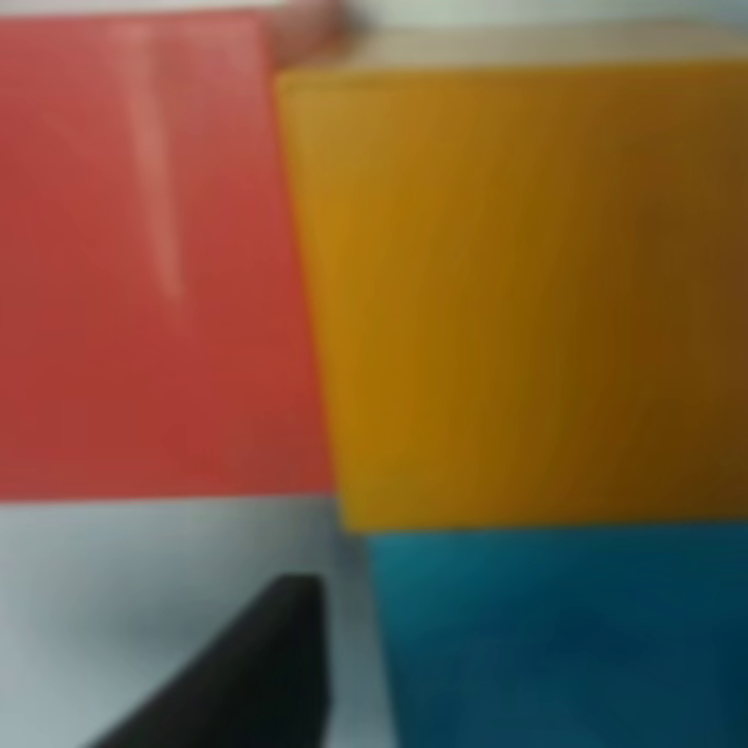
<question>How far is the blue cube from my fingertips in centimetres? Number only.</question>
<answer>2.4</answer>
